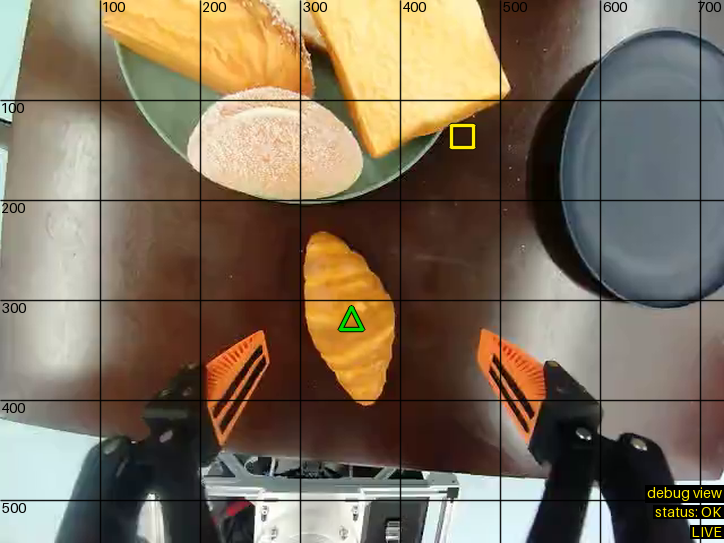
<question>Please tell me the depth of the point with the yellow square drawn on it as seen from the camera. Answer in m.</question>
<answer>~0.232 meters</answer>
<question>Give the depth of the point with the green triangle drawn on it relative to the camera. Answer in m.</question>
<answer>~0.195 meters</answer>
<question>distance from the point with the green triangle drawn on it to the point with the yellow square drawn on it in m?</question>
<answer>~0.182 meters</answer>
